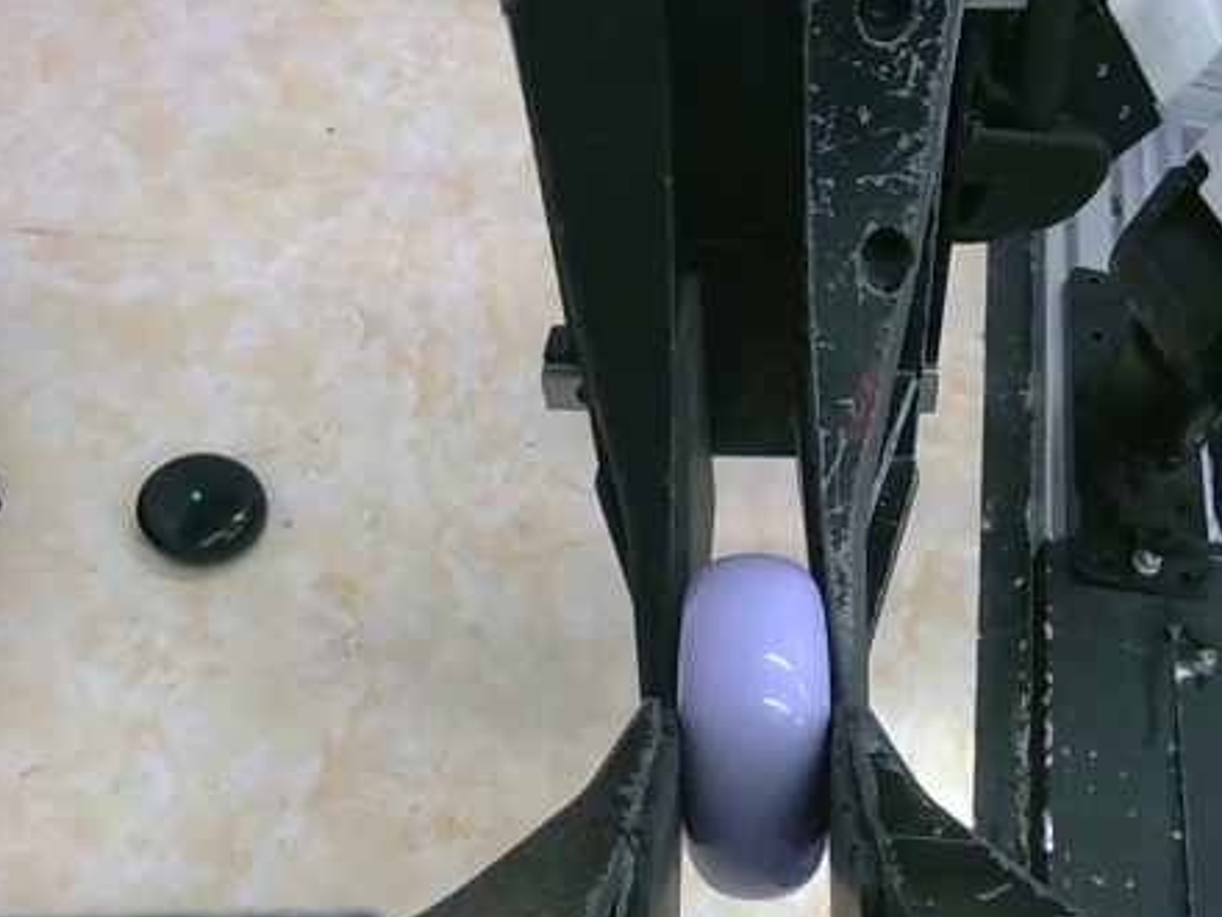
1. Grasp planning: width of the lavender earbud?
18mm
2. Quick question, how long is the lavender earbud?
47mm
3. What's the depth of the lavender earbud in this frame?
141mm
